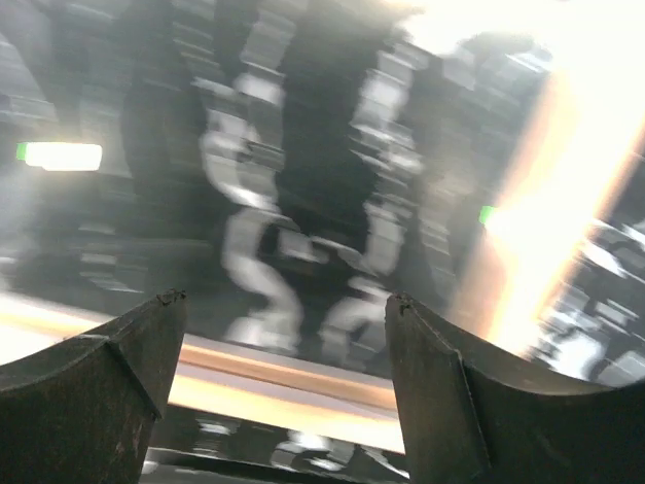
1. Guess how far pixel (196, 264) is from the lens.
17.4 cm.
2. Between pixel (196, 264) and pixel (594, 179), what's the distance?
14.8 cm.
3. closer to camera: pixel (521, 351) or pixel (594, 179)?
Pixel (594, 179).
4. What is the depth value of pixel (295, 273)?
17.5 cm.
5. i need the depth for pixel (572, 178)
15.7 cm.
